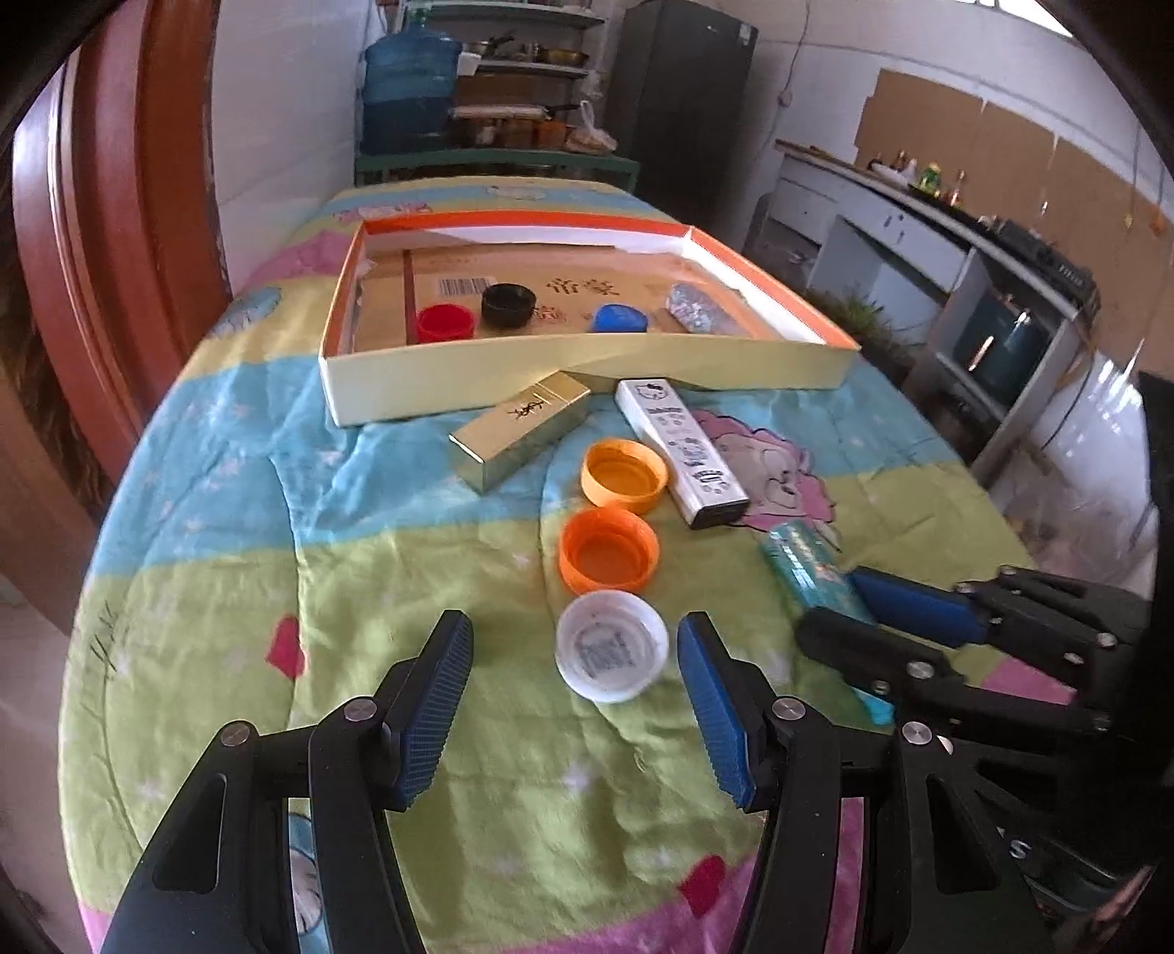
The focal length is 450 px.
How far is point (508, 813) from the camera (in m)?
0.092
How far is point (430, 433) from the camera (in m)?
0.169
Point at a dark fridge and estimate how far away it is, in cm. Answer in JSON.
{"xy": [690, 140], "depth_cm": 174.5}
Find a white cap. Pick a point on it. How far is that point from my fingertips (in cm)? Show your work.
Where the fingertips would meet: pixel (577, 621), depth: about 13.1 cm
White cap: pixel (609, 637), depth: about 12.1 cm
Forward = object depth - fingertip depth = 12.1 - 13.1 = -1.0 cm
Right of the fingertips: about 0.9 cm
Down from the fingertips: about 0.2 cm
Distance = sqrt(forward^2 + right^2 + down^2) = sqrt((-1.0)^2 + 0.9^2 + 0.2^2) = 1.4 cm
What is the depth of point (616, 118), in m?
1.688
